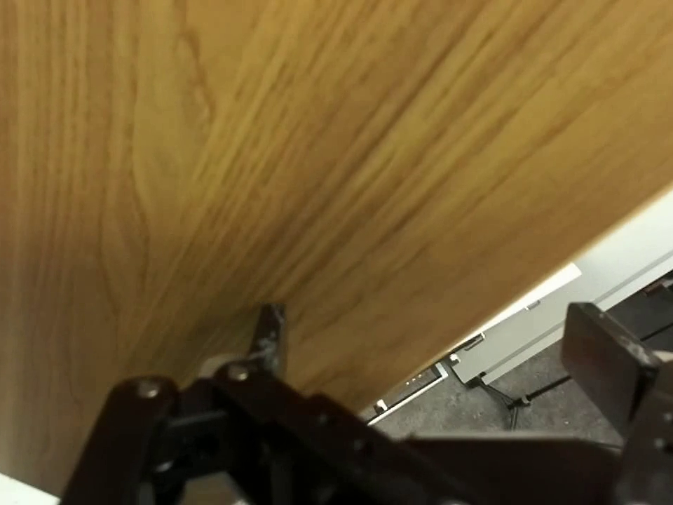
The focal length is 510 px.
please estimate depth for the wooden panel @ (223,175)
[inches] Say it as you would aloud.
five inches
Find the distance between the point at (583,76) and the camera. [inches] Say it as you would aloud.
four inches
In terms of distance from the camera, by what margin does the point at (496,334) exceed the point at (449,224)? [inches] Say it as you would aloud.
eighty-eight inches
